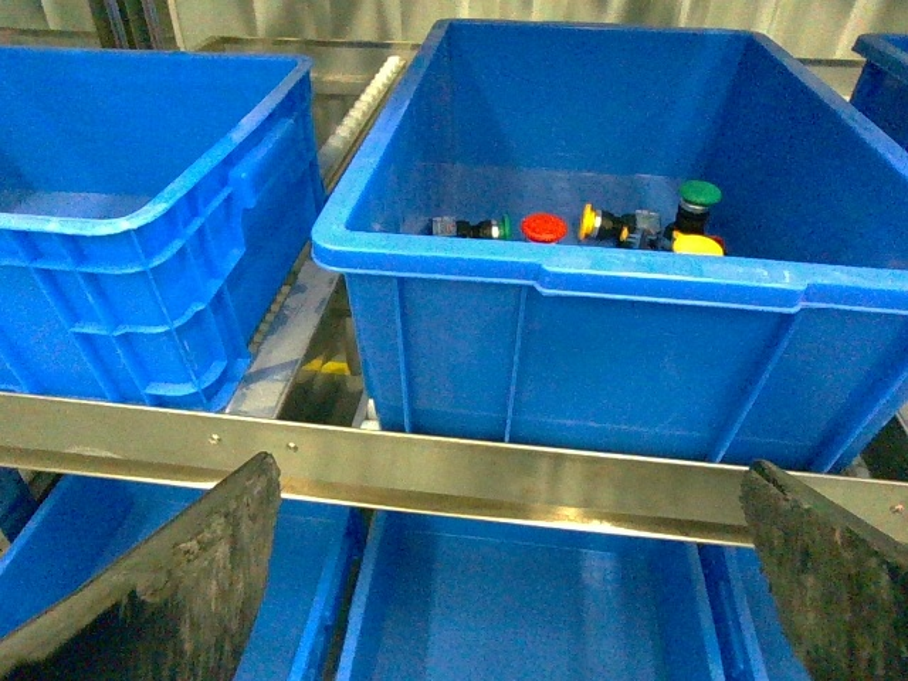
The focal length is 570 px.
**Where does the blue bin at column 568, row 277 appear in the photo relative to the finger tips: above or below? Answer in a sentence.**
In the photo, the blue bin at column 568, row 277 is above the finger tips.

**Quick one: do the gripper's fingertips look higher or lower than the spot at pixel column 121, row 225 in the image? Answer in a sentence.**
In the image, the gripper's fingertips appear lower than the spot at pixel column 121, row 225.

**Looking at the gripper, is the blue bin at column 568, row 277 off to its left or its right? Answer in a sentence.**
Pretty sure it's right.

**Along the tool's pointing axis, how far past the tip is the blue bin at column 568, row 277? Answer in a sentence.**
It's 0.17 metres.

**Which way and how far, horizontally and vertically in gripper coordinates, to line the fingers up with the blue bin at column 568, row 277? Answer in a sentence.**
Go 0.05 metres right and 0.04 metres down.

